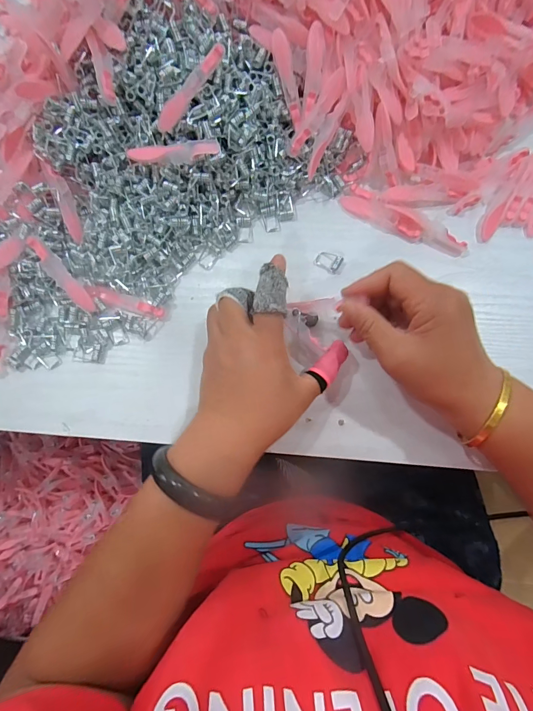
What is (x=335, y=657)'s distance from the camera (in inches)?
8.61

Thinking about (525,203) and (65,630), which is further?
(525,203)

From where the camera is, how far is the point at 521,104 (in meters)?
0.35

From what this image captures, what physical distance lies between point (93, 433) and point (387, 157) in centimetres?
34.9

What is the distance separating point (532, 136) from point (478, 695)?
44.4 centimetres

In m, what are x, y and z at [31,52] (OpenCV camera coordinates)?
(-0.195, -0.251, 0.305)

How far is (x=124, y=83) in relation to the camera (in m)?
0.31

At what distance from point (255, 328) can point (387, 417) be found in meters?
0.14

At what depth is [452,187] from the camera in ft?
1.09

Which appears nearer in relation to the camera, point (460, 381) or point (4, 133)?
point (460, 381)

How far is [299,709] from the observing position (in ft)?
0.64

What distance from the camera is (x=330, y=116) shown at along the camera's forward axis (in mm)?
314

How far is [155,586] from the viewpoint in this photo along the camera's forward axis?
9.55 inches

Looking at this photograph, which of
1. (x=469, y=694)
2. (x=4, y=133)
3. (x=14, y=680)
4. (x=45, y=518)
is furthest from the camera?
(x=45, y=518)

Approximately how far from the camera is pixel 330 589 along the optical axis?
28.6cm

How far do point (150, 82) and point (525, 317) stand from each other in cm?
37.2

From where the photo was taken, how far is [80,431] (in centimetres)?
31.0

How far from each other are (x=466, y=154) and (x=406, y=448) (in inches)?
10.57

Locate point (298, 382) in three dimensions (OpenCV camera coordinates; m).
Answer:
(0.024, 0.020, 0.270)

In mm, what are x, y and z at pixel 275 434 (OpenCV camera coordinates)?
(6, 56, 264)

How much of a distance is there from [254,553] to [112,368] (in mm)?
215

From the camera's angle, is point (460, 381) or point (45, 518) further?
point (45, 518)

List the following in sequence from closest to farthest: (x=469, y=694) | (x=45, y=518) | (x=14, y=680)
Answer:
(x=469, y=694) → (x=14, y=680) → (x=45, y=518)
